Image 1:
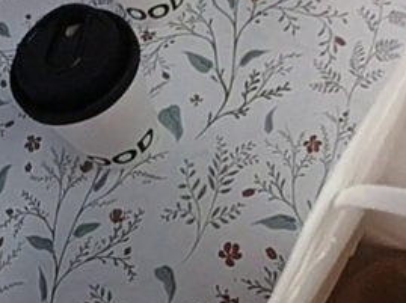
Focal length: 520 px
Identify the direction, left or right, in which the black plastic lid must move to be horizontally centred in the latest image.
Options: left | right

right

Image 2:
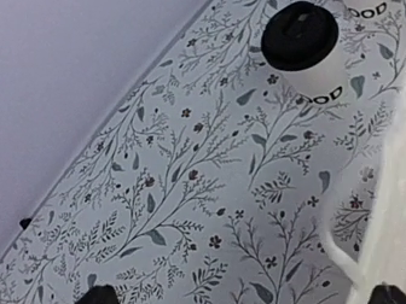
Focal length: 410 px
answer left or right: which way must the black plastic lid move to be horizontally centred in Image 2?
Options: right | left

left

